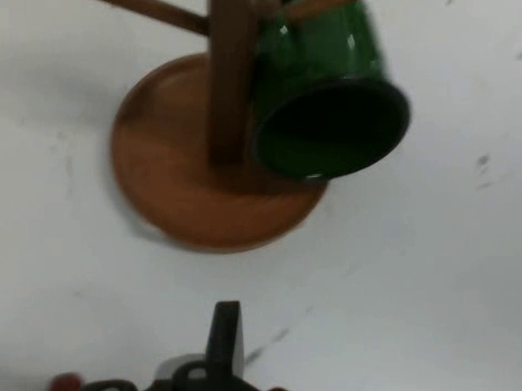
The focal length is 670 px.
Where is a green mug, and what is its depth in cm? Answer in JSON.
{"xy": [333, 115], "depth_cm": 42.3}
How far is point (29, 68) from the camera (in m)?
0.472
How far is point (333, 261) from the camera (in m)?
0.442
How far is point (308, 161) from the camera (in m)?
0.420
